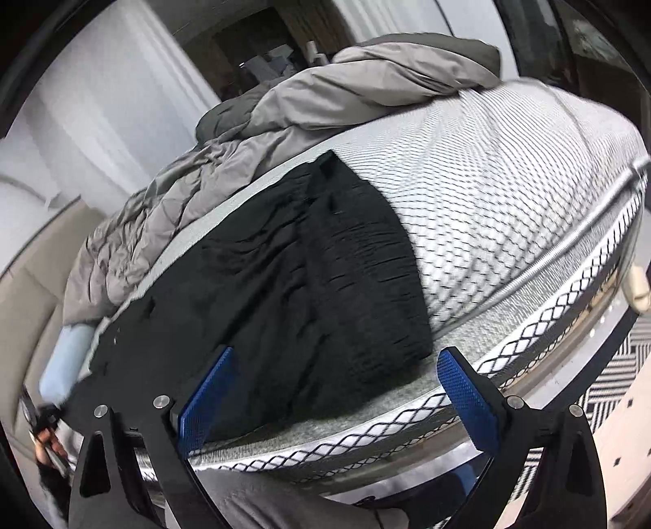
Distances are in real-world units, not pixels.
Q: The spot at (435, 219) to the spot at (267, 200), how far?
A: 25.2 cm
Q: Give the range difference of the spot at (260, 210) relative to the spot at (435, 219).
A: 15.2 cm
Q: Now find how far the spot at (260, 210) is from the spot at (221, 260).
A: 9.5 cm
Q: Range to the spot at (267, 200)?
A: 35.2 cm
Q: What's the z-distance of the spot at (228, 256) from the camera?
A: 29.7 cm
